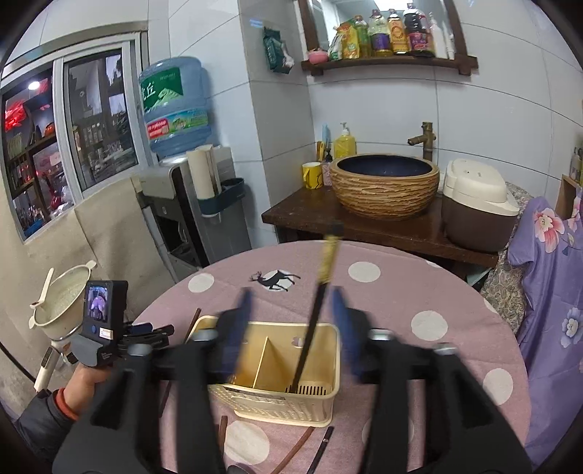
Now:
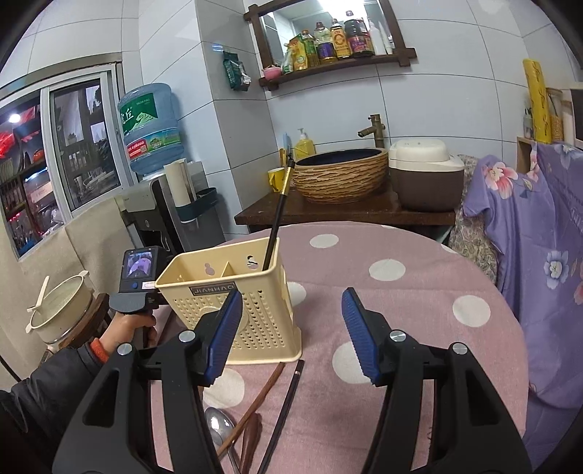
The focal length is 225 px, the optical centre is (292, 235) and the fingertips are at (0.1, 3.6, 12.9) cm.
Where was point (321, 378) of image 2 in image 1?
[348, 448]
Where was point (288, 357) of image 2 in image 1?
[318, 421]
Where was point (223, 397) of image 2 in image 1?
[246, 452]
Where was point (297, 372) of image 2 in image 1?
[326, 439]
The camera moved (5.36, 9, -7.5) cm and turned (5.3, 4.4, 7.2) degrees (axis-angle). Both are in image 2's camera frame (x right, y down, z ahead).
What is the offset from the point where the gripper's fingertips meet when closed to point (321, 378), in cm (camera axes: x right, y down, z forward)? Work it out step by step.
Same point in image 1: (348, 448)
Lens distortion: too large to triangulate
Estimated depth ~ 23.1 cm
Right of the camera ~ 3.5 cm
Down from the camera ~ 17.3 cm
From the fingertips = (right, down, depth) - fingertips = (3.5, 17.3, 23.1) - (0.1, 3.6, 12.9) = (3.4, 13.7, 10.2) cm
Between the fingers? no
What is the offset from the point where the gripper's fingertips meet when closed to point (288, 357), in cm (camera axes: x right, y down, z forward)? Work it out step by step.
Same point in image 1: (318, 421)
Lens distortion: too large to triangulate
Estimated depth ~ 26.4 cm
Right of the camera ~ -0.5 cm
Down from the camera ~ 15.9 cm
From the fingertips = (right, down, depth) - fingertips = (-0.5, 15.9, 26.4) - (0.1, 3.6, 12.9) = (-0.6, 12.3, 13.5) cm
Between the fingers? no
